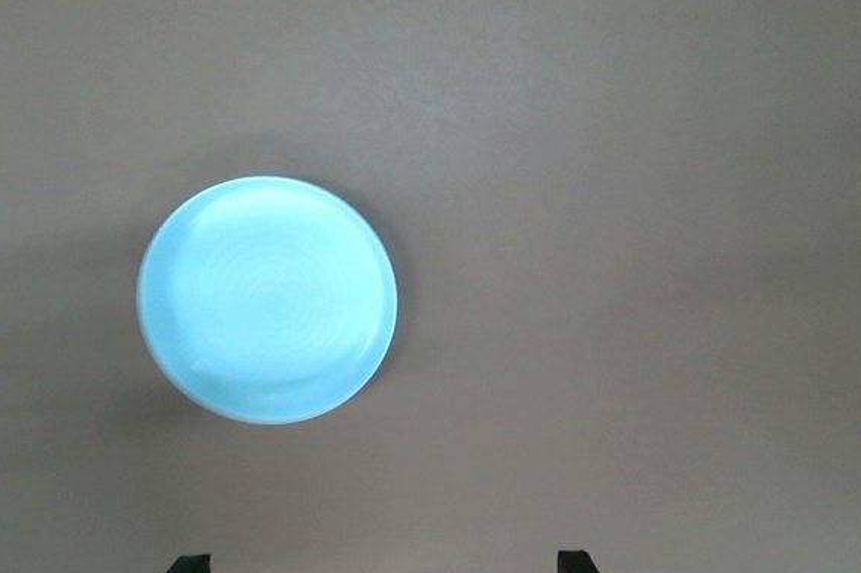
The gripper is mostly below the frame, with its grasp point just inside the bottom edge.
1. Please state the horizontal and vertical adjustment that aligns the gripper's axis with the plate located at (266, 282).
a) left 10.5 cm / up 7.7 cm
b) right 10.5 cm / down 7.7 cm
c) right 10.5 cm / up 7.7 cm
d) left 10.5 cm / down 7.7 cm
a) left 10.5 cm / up 7.7 cm
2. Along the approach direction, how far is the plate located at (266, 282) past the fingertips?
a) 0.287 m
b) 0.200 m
a) 0.287 m
